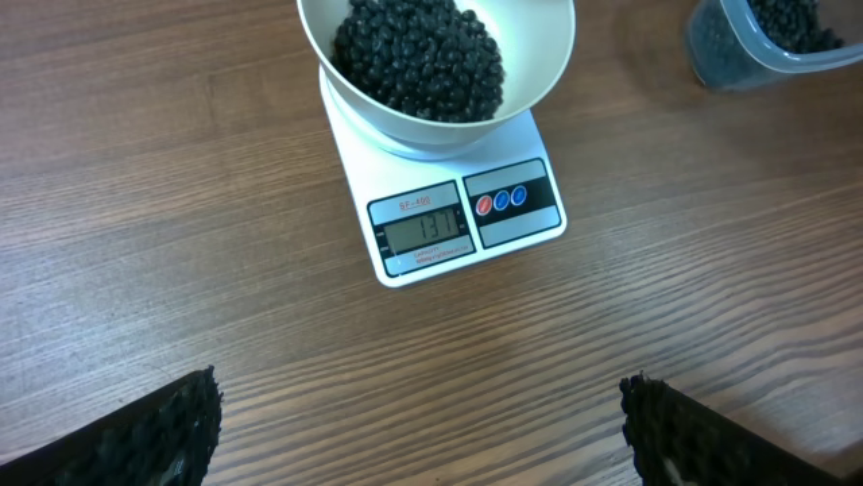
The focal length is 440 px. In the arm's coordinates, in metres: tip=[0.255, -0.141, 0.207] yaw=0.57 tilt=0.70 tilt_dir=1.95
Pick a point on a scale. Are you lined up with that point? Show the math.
Scale: at (456, 209)
Spot straight below the gripper: (380, 361)
Error right in the image ≈ 0.050 m
Error up in the image ≈ 0.107 m
Image right, in the arm's axes = (cos(yaw), sin(yaw)) = (cos(0.57), sin(0.57)) = (0.842, 0.540)
Image up, in the arm's axes = (-sin(yaw), cos(yaw)) = (-0.540, 0.842)
Move = error right · image right + error up · image up = 0.050 · (0.842, 0.540) + 0.107 · (-0.540, 0.842) = (-0.016, 0.117) m
Target = tip + move = (0.255, -0.141) + (-0.016, 0.117) = (0.239, -0.024) m
Distance to move = √((-0.016)² + 0.117²) = 0.118 m
Lined up (within 0.02 m)? 0.118 ≥ 0.02, so no
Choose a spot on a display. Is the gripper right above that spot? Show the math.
Display: at (429, 228)
Spot straight below the gripper: (380, 361)
Error right in the image ≈ 0.030 m
Error up in the image ≈ 0.093 m
Image right, in the arm's axes = (cos(yaw), sin(yaw)) = (cos(0.57), sin(0.57)) = (0.842, 0.540)
Image up, in the arm's axes = (-sin(yaw), cos(yaw)) = (-0.540, 0.842)
Move = error right · image right + error up · image up = 0.030 · (0.842, 0.540) + 0.093 · (-0.540, 0.842) = (-0.025, 0.095) m
Target = tip + move = (0.255, -0.141) + (-0.025, 0.095) = (0.230, -0.046) m
Distance to move = √((-0.025)² + 0.095²) = 0.098 m
Lined up (within 0.02 m)? 0.098 ≥ 0.02, so no
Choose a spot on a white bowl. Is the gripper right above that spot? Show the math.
White bowl: at (529, 24)
Spot straight below the gripper: (380, 361)
Error right in the image ≈ 0.092 m
Error up in the image ≈ 0.232 m
Image right, in the arm's axes = (cos(yaw), sin(yaw)) = (cos(0.57), sin(0.57)) = (0.842, 0.540)
Image up, in the arm's axes = (-sin(yaw), cos(yaw)) = (-0.540, 0.842)
Move = error right · image right + error up · image up = 0.092 · (0.842, 0.540) + 0.232 · (-0.540, 0.842) = (-0.048, 0.245) m
Target = tip + move = (0.255, -0.141) + (-0.048, 0.245) = (0.207, 0.104) m
Distance to move = √((-0.048)² + 0.245²) = 0.250 m
Lined up (within 0.02 m)? 0.250 ≥ 0.02, so no
